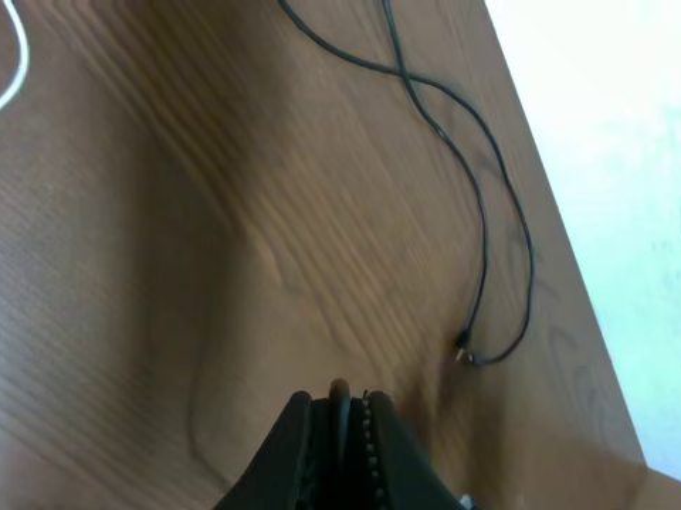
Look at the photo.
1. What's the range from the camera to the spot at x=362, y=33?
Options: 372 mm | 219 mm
372 mm
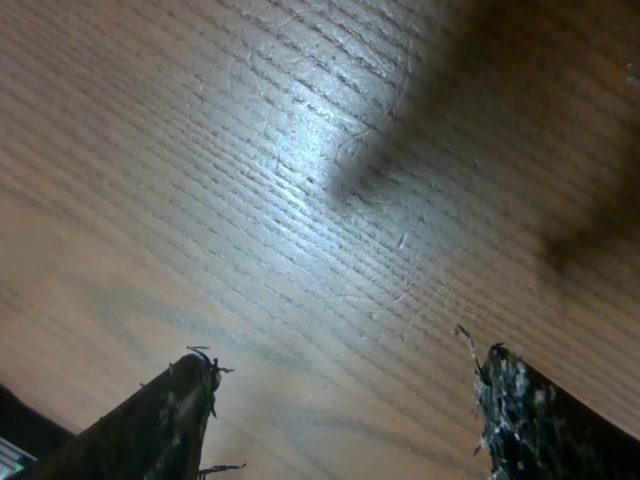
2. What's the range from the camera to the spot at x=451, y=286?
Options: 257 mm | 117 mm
117 mm
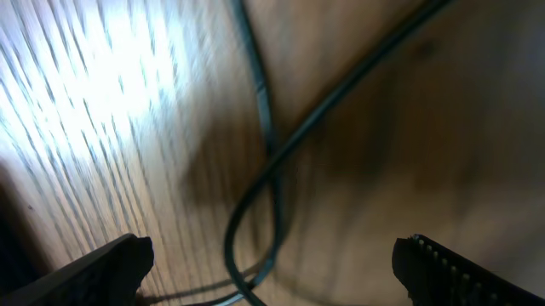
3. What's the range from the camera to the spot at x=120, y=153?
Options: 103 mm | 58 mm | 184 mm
103 mm
